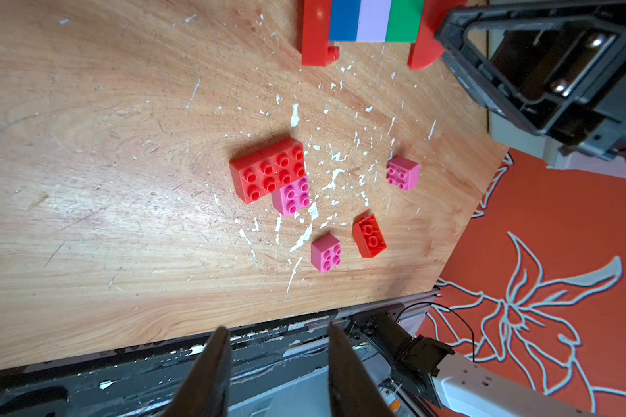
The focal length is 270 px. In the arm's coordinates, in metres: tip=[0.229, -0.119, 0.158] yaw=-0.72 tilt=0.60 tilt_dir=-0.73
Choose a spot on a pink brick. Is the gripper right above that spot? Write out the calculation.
Pink brick: pixel (291, 196)
Spot straight below the gripper: (167, 185)
Offset right in the picture: about 0.098 m
Offset up in the picture: about -0.028 m
Picture right, in the arm's axes = (cos(yaw), sin(yaw)) = (cos(-0.72), sin(-0.72)) = (0.752, -0.659)
Picture up, in the arm's axes = (-sin(yaw), cos(yaw)) = (0.659, 0.752)
Move = offset right * picture right + offset up * picture up = 0.098 * (0.752, -0.659) + (-0.028) * (0.659, 0.752) = (0.055, -0.086) m
Target = tip + move = (0.229, -0.119) + (0.055, -0.086) = (0.284, -0.205) m
Length of the move = sqrt(0.055^2 + (-0.086)^2) = 0.102 m
Lined up (within 0.02 m)? 0.102 >= 0.02, so no
